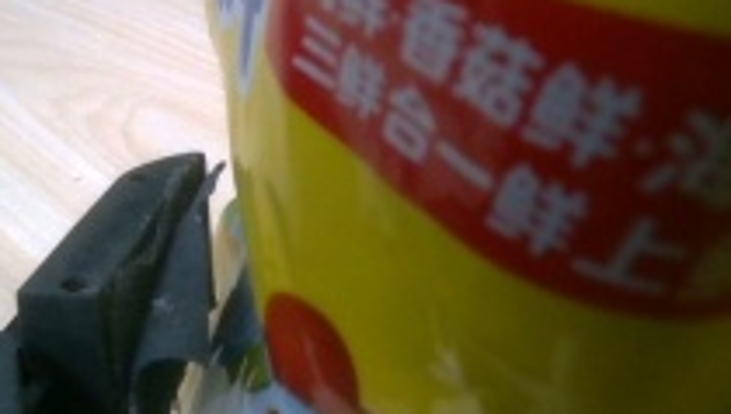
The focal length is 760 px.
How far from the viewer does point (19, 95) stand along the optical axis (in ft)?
0.899

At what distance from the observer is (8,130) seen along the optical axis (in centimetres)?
25.4

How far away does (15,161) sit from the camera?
0.238m

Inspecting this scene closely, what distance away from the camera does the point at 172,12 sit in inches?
13.19

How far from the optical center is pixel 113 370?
0.237 feet

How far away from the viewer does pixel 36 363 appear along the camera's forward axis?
72mm

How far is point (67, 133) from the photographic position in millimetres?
251

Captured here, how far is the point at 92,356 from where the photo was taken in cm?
7.2

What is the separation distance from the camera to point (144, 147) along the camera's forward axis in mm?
242
